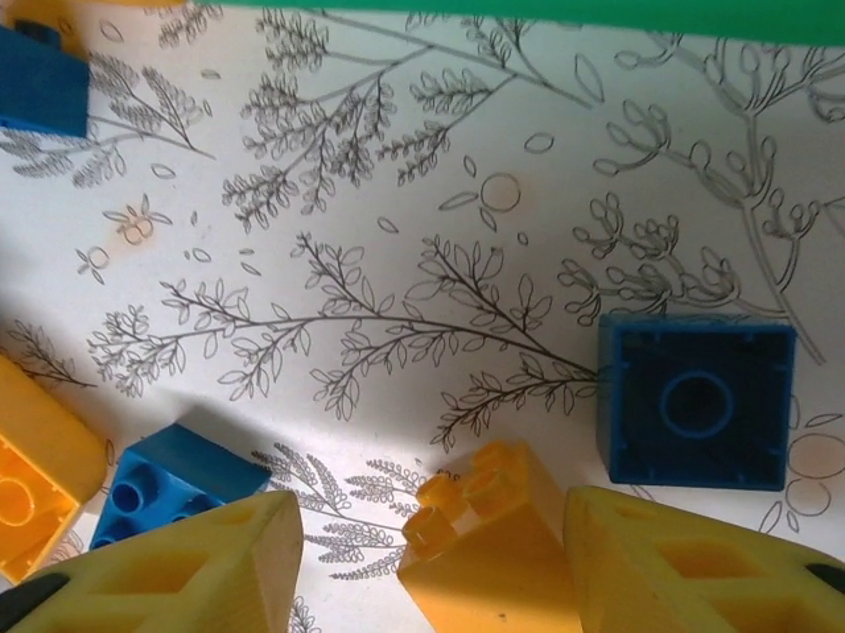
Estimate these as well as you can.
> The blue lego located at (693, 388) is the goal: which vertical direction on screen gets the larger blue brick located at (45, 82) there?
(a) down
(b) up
(a)
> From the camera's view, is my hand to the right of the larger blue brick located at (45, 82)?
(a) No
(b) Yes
(b)
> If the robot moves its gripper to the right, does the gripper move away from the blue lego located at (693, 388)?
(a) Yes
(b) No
(b)
